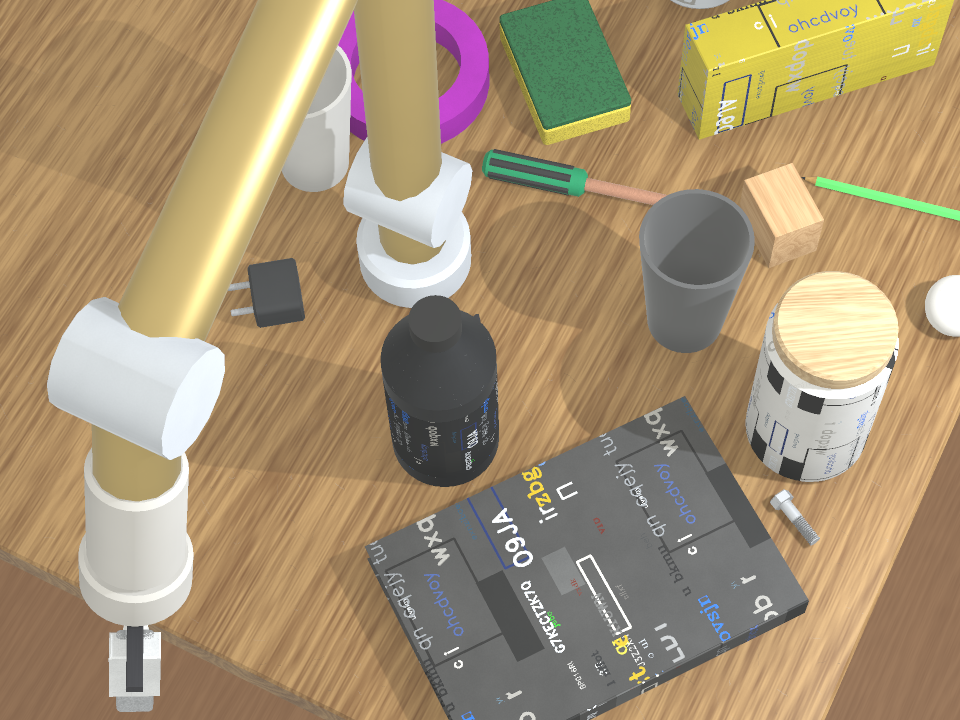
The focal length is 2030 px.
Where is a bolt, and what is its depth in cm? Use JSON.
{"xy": [794, 515], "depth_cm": 125.4}
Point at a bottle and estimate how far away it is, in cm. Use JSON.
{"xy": [441, 393], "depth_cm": 117.0}
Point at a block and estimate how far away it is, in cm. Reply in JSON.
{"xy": [781, 215], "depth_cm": 131.3}
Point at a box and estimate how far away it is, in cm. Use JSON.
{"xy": [800, 55], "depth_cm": 133.7}
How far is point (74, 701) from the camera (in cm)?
220.1
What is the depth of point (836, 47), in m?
1.344
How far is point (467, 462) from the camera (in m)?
1.252
